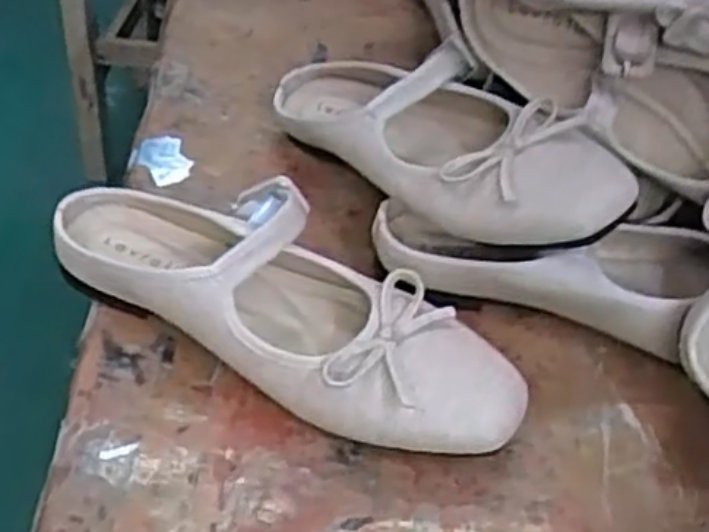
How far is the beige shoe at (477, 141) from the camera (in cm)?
49.4
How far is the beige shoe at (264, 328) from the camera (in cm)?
44.0
